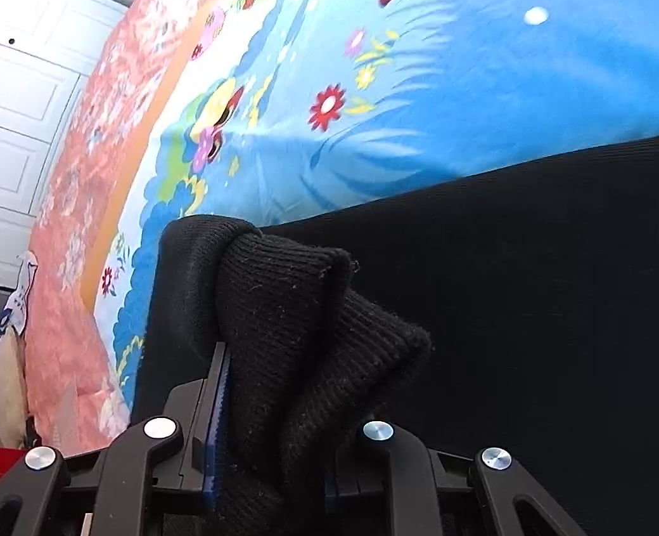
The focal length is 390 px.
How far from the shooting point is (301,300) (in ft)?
0.281

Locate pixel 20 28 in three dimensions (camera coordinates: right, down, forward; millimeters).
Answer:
(-1484, -1222, 1210)

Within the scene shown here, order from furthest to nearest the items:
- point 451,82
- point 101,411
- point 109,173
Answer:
point 109,173 > point 101,411 > point 451,82

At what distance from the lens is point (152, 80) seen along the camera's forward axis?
26.90 inches

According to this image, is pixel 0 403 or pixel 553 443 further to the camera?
pixel 0 403

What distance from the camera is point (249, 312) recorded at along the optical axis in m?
0.096

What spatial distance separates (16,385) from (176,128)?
3.813 ft

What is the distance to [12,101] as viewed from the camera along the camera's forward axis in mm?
1344

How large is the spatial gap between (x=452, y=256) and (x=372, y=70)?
0.154m

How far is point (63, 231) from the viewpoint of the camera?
94.8 cm

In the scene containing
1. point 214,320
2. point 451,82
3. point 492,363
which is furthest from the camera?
point 451,82

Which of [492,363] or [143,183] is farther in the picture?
[143,183]

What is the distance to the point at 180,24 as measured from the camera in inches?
26.18

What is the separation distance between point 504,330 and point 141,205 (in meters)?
0.488

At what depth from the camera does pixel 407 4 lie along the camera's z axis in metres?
0.232

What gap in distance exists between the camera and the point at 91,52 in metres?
1.537

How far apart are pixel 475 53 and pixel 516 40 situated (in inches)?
1.07

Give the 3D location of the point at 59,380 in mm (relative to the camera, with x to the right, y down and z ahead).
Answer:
(-584, 257, 687)

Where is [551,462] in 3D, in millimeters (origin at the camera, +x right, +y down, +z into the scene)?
(84, 69, 114)

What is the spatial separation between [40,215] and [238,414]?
1.697 m

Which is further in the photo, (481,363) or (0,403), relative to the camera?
(0,403)

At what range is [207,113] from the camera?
0.430 metres

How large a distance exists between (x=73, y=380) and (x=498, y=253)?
2.483 ft
